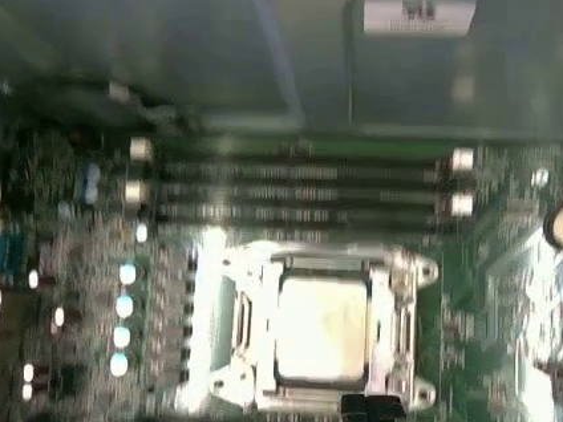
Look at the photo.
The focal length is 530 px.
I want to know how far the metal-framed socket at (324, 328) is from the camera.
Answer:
23.8cm.
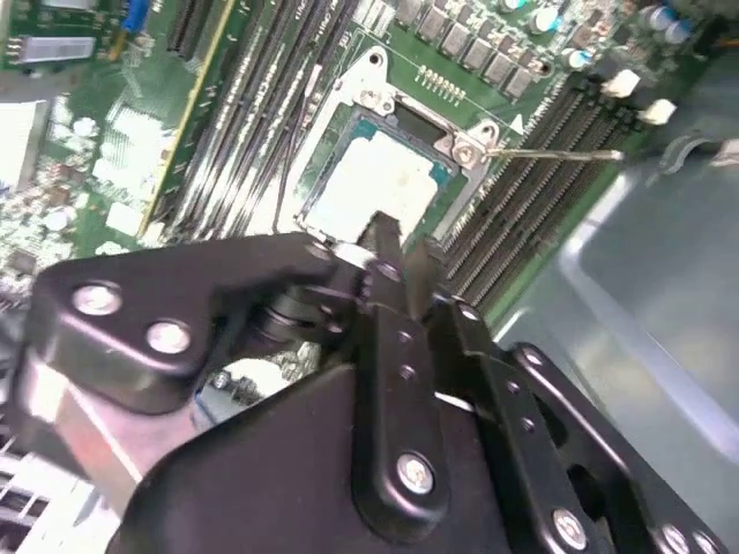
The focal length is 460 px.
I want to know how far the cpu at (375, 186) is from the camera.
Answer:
20.1cm.
